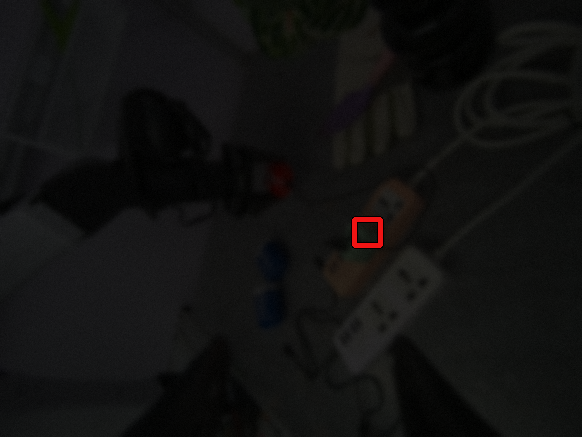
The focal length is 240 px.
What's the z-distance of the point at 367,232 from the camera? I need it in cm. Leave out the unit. 27.0
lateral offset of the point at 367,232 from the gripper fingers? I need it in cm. 6.4 to the right
